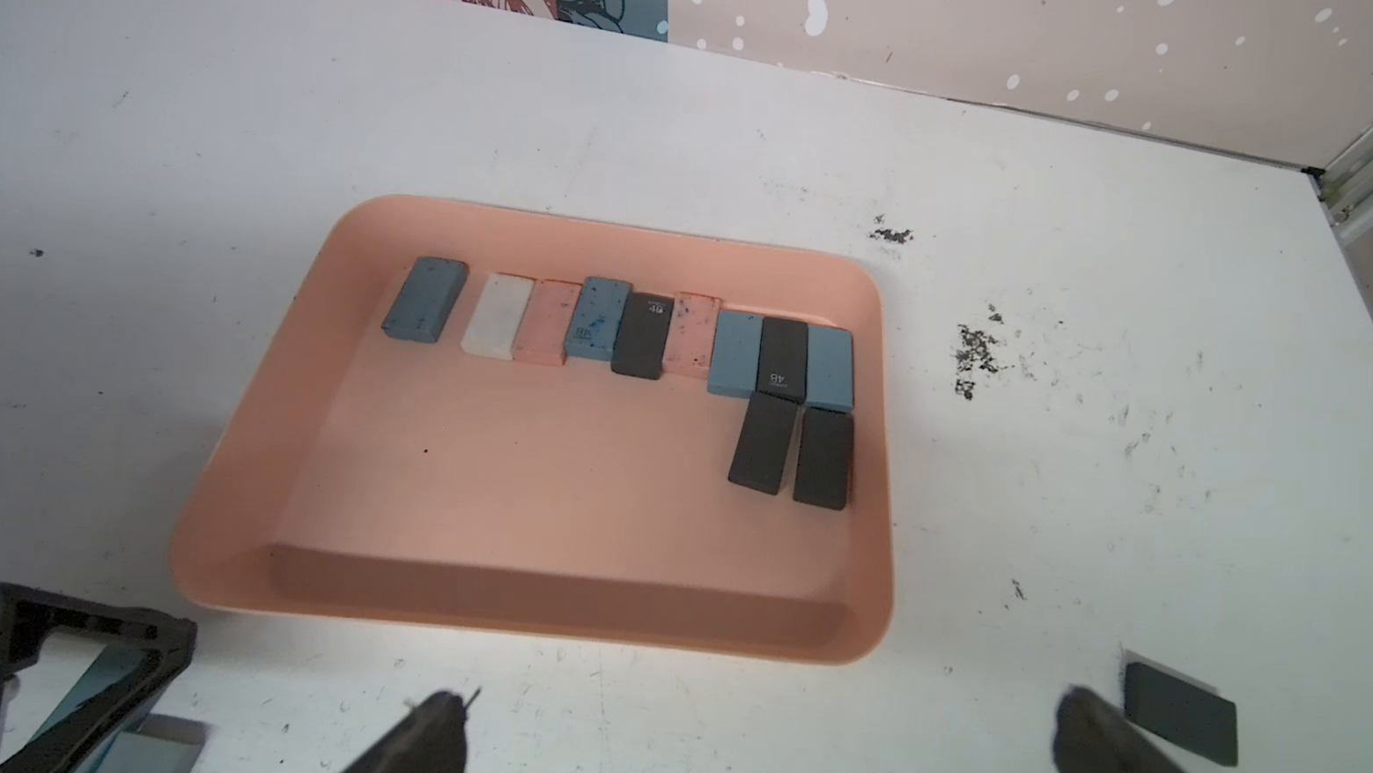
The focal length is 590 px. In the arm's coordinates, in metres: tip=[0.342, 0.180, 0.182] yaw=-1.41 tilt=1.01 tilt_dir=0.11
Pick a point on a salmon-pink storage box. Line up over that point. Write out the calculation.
Salmon-pink storage box: pixel (518, 484)
Going straight down, the gripper lands at: (727, 752)
Gap right in the image ≈ -0.102 m
Gap up in the image ≈ 0.100 m
Image right, in the arm's axes = (cos(yaw), sin(yaw)) = (cos(-1.41), sin(-1.41)) = (0.160, -0.987)
Image up, in the arm's axes = (-sin(yaw), cos(yaw)) = (0.987, 0.160)
Move = gap right * image right + gap up * image up = -0.102 * (0.160, -0.987) + 0.100 * (0.987, 0.160) = (0.082, 0.117) m
Target = tip + move = (0.342, 0.180) + (0.082, 0.117) = (0.424, 0.297) m
Distance to move = sqrt(0.082^2 + 0.117^2) = 0.143 m
Lined up before moving (within 0.02 m)? 0.143 >= 0.02, so no
